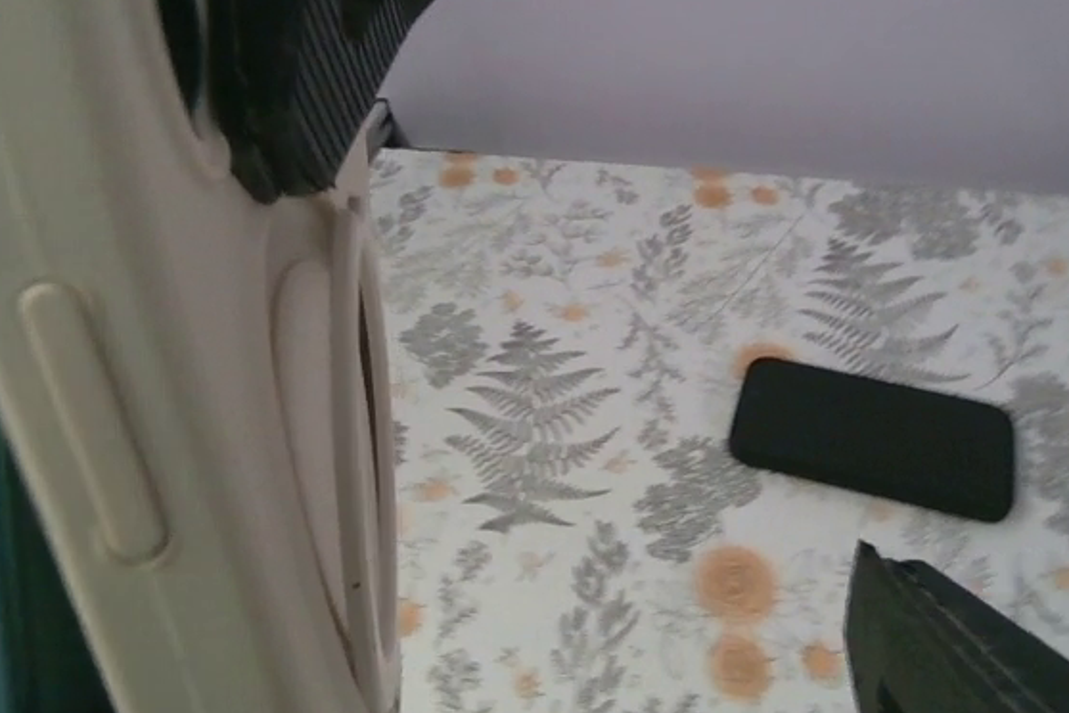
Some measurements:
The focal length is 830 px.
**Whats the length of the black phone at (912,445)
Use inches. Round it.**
Roughly 6 in

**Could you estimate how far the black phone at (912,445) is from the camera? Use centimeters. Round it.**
Roughly 44 cm

